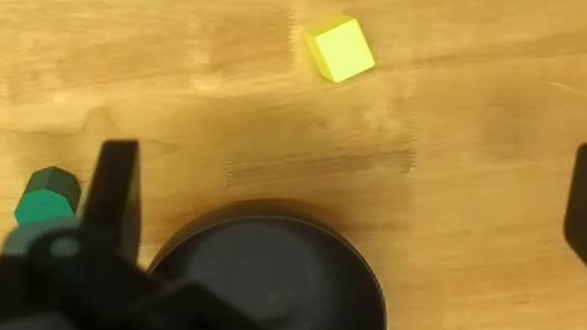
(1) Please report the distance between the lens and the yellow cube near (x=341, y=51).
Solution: 20.5 inches
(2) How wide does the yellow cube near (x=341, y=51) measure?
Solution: 1.4 inches
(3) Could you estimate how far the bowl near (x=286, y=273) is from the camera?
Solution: 23.2 inches
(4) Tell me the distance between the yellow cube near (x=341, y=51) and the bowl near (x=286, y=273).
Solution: 7.0 inches
